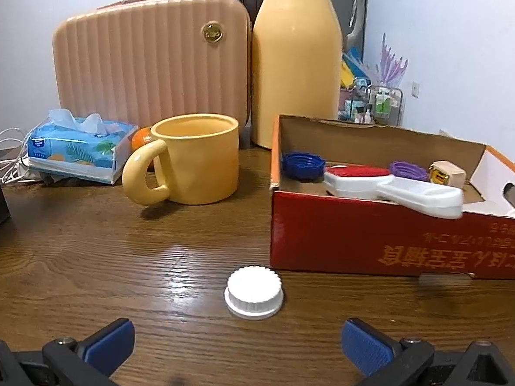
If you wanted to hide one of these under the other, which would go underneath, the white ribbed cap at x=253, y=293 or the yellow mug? the white ribbed cap
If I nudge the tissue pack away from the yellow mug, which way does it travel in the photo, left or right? left
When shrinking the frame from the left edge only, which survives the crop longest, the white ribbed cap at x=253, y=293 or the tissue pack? the white ribbed cap
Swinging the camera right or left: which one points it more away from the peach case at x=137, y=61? right
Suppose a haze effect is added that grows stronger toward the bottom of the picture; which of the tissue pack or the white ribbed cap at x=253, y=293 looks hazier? the white ribbed cap
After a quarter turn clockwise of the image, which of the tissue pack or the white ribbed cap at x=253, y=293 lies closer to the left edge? the white ribbed cap
